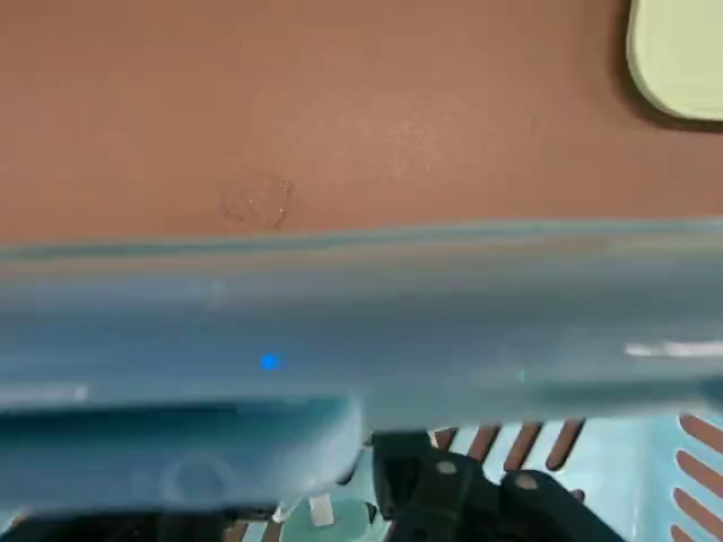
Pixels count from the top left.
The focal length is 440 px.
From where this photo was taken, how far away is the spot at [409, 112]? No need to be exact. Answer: I'd estimate 20 centimetres.
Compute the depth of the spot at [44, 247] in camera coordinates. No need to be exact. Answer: The spot at [44, 247] sits about 20 centimetres away.
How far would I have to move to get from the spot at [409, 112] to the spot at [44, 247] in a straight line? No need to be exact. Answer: About 18 centimetres, straight-line.
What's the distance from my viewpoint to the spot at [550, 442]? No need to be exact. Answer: Looks like 22 centimetres.
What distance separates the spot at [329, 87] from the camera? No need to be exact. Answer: Close to 19 centimetres.
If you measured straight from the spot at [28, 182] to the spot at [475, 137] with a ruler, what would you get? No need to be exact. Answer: Approximately 20 centimetres.
